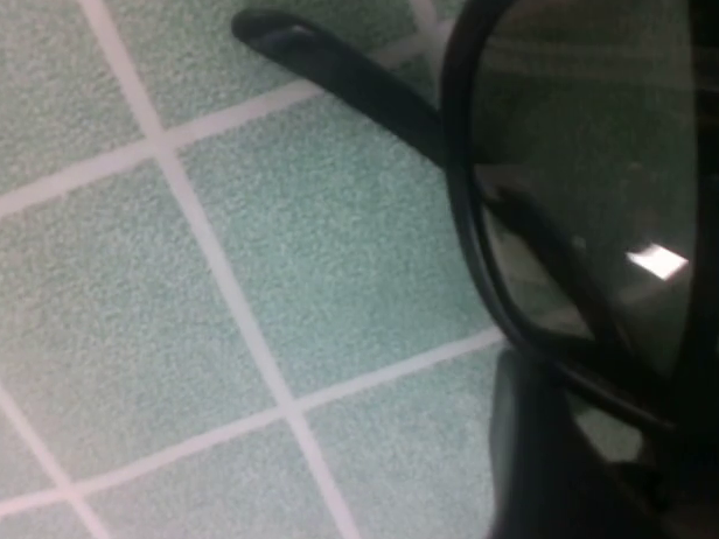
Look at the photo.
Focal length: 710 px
The surface at (298, 218) and the surface at (712, 20) are 7 cm apart.
Seen from the camera, the surface at (213, 41) lies at a depth of 10 cm.
From the look of it, the surface at (399, 147) is 11 cm from the camera.
